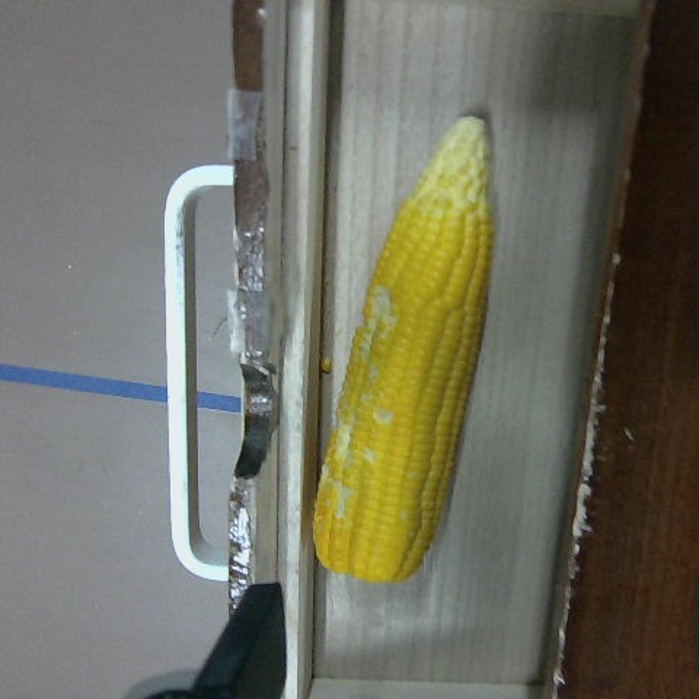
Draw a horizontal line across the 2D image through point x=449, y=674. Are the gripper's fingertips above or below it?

above

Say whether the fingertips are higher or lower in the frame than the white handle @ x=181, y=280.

lower

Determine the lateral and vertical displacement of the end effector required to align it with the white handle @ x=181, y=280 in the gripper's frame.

left 11.5 cm and up 7.3 cm

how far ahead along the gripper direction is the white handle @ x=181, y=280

12.2 cm

